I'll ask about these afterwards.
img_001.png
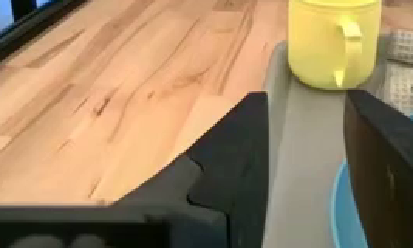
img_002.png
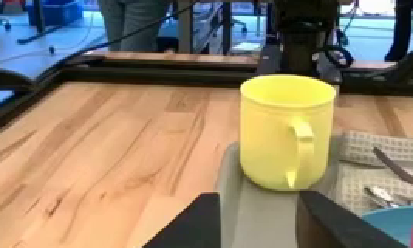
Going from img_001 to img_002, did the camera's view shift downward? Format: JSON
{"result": "no"}
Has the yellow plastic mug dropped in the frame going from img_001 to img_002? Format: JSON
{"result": "yes"}
